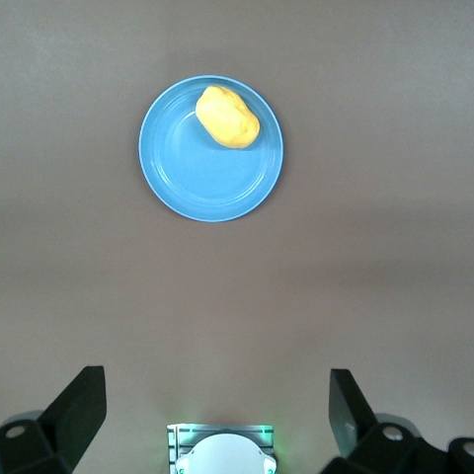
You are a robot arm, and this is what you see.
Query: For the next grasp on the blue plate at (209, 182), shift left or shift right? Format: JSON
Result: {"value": "left"}
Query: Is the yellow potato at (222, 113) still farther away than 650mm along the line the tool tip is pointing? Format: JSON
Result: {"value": false}
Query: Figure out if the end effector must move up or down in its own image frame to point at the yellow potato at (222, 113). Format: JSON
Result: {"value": "up"}
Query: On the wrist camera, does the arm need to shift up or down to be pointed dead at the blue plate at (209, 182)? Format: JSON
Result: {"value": "up"}
